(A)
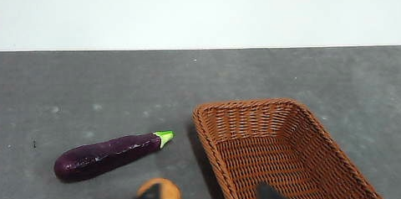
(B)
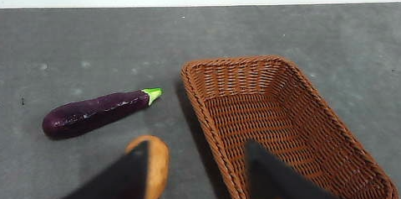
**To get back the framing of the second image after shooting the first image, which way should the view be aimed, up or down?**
down

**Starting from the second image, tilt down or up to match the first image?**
up

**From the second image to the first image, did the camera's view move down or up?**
up

